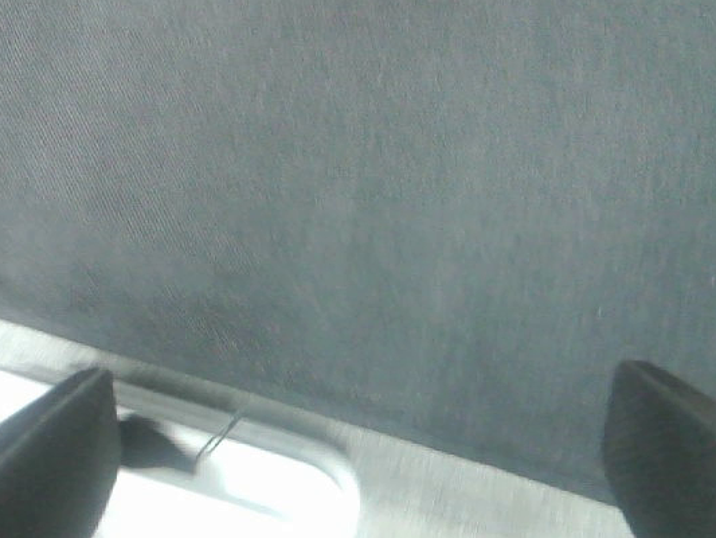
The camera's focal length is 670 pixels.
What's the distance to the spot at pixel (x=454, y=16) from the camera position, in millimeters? Estimated at 335 mm.
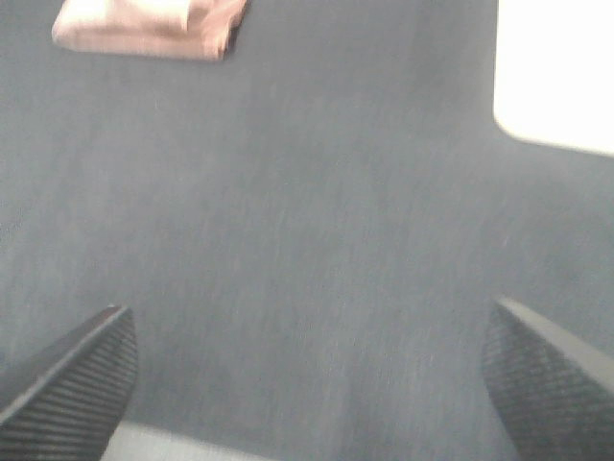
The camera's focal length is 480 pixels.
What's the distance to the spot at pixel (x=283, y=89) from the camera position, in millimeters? Estimated at 477 mm.
